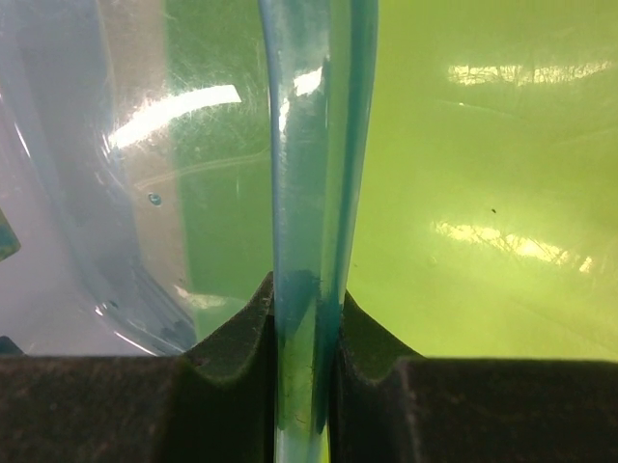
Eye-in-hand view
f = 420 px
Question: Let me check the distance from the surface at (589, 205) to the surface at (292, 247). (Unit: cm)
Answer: 12.1

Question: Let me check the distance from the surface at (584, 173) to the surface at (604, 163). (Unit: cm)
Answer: 0.7

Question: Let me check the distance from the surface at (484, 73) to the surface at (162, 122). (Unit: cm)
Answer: 18.3

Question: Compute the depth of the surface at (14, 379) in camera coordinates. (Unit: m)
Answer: 0.035

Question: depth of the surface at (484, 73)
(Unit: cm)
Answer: 17.3

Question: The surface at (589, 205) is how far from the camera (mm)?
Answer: 154

